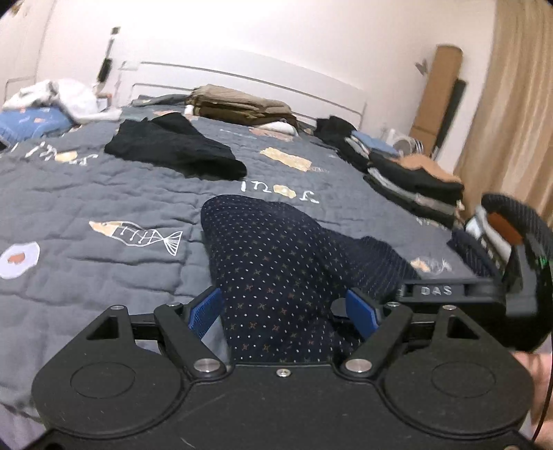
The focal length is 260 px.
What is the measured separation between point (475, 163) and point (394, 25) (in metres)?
1.337

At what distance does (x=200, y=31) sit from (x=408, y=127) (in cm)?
189.1

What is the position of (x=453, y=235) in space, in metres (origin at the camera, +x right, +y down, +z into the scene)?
(0.494, 0.022, 0.633)

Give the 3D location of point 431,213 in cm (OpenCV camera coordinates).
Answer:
(50.7, -4.9, 78.1)

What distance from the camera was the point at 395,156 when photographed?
46.85 inches

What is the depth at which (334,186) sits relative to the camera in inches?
32.02

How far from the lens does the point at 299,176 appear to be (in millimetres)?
775

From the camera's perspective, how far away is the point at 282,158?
94.4 cm

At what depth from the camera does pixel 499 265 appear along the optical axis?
0.466m

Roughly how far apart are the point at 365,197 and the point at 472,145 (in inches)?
53.23

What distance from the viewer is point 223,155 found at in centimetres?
55.2

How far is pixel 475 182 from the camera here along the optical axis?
1.381 m

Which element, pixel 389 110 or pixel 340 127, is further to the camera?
pixel 389 110

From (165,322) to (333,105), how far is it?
1.986 m

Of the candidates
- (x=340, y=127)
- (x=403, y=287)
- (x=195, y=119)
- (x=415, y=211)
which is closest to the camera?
(x=403, y=287)

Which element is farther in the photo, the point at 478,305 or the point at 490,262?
the point at 490,262

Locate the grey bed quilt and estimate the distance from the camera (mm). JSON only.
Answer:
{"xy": [86, 193], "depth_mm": 336}

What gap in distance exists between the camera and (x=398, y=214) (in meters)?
0.730
